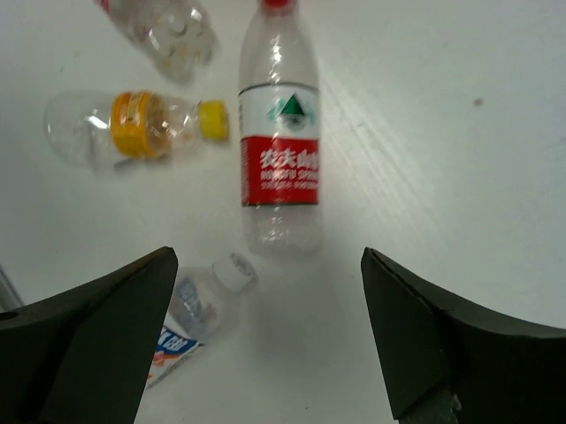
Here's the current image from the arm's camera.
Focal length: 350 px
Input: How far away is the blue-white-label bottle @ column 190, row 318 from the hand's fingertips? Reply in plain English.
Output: The Euclidean distance from the gripper fingertips to the blue-white-label bottle @ column 190, row 318 is 151 mm.
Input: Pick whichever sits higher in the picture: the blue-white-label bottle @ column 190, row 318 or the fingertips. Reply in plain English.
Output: The fingertips are higher in the picture.
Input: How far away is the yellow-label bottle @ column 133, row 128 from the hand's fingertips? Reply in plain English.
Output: The Euclidean distance from the gripper fingertips to the yellow-label bottle @ column 133, row 128 is 192 mm.
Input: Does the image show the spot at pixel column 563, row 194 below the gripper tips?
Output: No.
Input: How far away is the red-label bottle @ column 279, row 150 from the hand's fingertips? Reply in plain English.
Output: The Euclidean distance from the gripper fingertips to the red-label bottle @ column 279, row 150 is 121 mm.
